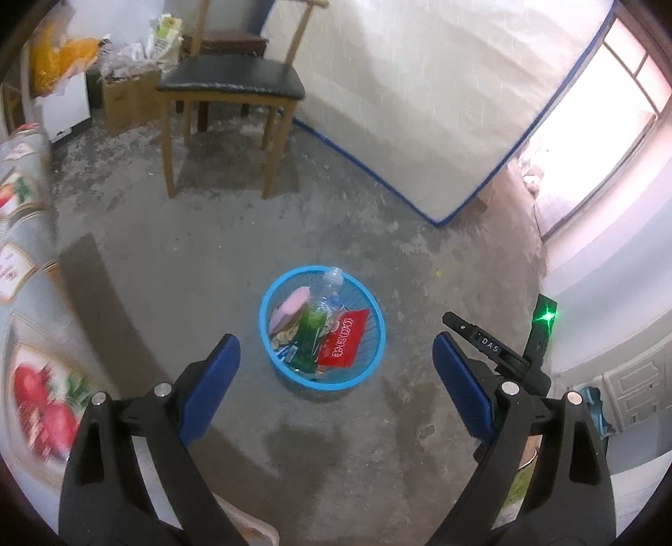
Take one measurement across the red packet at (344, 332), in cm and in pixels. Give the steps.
Actual span ≈ 13.2 cm
Endpoints: (331, 368), (353, 310)
Apparent span = √((353 − 331)² + (368 − 310)²) = 62 px
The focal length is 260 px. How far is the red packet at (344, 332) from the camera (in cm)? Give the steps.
Distance from the camera = focal length × actual span / apparent span = 260 × 13.2 / 62 = 55.4 cm
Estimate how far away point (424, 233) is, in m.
1.106
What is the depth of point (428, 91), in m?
0.823
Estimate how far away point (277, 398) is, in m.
0.552
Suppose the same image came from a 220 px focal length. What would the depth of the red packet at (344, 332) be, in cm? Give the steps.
Distance from the camera = focal length × actual span / apparent span = 220 × 13.2 / 62 = 46.8 cm
